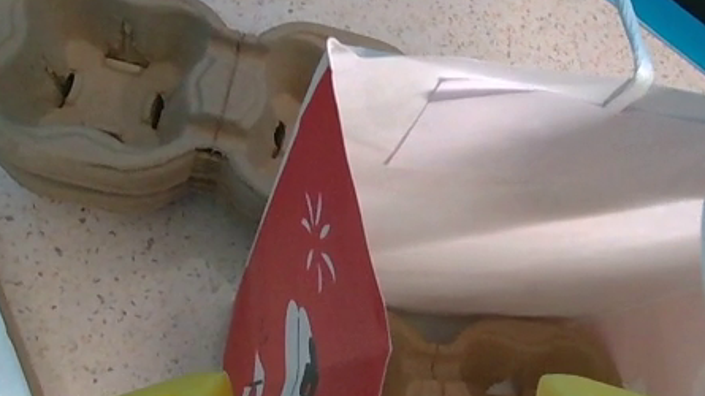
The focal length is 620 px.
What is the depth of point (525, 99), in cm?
13.2
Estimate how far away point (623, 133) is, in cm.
14.7
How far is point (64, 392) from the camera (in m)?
0.31
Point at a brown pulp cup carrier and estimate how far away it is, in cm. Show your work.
Location: (113, 92)
Edge pixels: (139, 210), (197, 1)
Size in pixels = sqrt((197 - 139)**2 + (210 - 1)**2) = 217 px
Physical size ~ 10.7 cm
Depth = focal length * physical size / size in pixels = 620 * 10.7 / 217 = 30.6 cm
